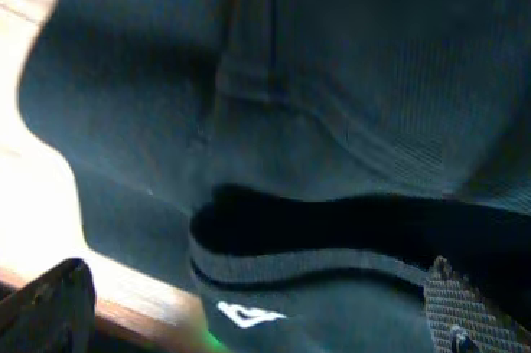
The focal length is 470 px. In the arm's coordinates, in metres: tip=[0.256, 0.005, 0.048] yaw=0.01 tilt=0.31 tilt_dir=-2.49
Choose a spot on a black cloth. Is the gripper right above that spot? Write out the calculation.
Black cloth: pixel (364, 35)
Where the gripper would land: (302, 132)
Error right in the image ≈ 0.013 m
Error up in the image ≈ 0.032 m
Image right, in the arm's axes = (cos(yaw), sin(yaw)) = (cos(0.01), sin(0.01)) = (1.000, 0.010)
Image up, in the arm's axes = (-sin(yaw), cos(yaw)) = (-0.010, 1.000)
Move = error right × image right + error up × image up = 0.013 × (1.000, 0.010) + 0.032 × (-0.010, 1.000) = (0.013, 0.032) m
Goal = tip + move = (0.256, 0.005) + (0.013, 0.032) = (0.269, 0.037) m
Length of the move = √(0.013² + 0.032²) = 0.035 m
Lined up (within 0.02 m)? 0.035 ≥ 0.02, so no
